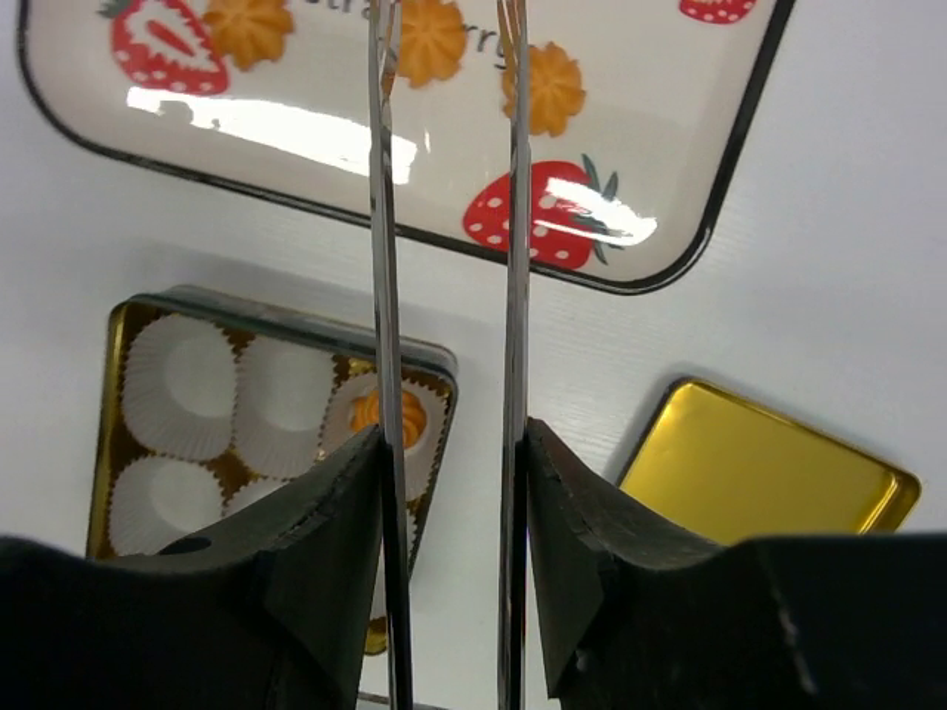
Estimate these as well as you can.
If the gold tin seen at (725, 466) were pushed directly away from the centre of the photo, which way would it move in the image, right or left?
Right
If someone said the camera shows the white paper cup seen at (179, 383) on the gripper's right, would you agree or disagree?
Disagree
With the camera turning rightward, would whatever is at the centre of the current view leave the shot earlier or later than the white paper cup?
Later
